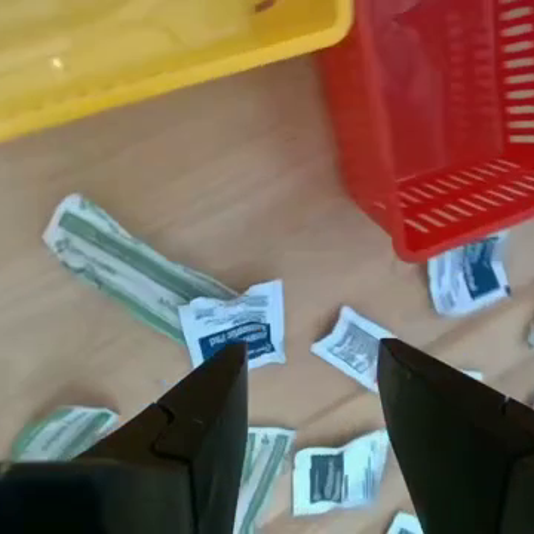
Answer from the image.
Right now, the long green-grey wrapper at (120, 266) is 11.2 cm from the gripper tips.
